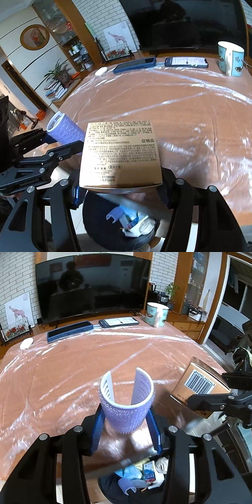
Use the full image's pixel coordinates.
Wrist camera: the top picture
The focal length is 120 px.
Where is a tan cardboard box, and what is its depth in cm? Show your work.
Location: (120, 153)
Edges: (81, 158), (159, 156)
Apparent span = sqrt((159 - 81)^2 + (158 - 156)^2) = 78 px
Physical span ≈ 5.6 cm
Distance from the camera = focal length * physical span / apparent span = 120 * 5.6 / 78 = 8.6 cm
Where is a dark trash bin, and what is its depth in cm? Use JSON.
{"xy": [97, 229], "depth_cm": 27.5}
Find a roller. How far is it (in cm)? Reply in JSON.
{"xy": [66, 132], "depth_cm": 13.6}
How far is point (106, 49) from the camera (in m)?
1.562
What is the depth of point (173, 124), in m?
0.198
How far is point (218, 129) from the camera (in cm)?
15.3
